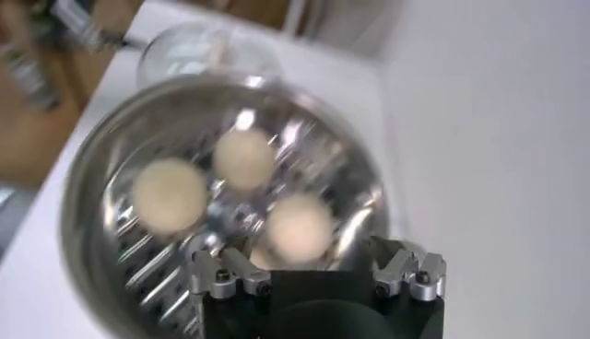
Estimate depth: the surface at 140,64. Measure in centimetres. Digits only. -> 59.6
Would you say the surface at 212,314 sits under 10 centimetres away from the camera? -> No.
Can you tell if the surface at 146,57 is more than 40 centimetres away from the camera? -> Yes.
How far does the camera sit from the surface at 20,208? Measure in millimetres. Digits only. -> 872
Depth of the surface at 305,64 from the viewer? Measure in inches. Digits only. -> 29.1
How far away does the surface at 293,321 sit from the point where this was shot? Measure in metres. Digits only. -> 0.125
